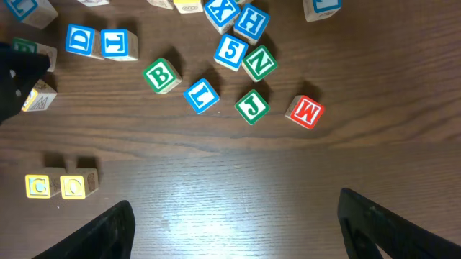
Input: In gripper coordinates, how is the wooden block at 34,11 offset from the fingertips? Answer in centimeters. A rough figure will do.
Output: left 22 cm, up 8 cm, forward 22 cm
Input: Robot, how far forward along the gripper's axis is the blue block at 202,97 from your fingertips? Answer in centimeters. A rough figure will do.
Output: 19 cm
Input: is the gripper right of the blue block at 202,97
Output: yes
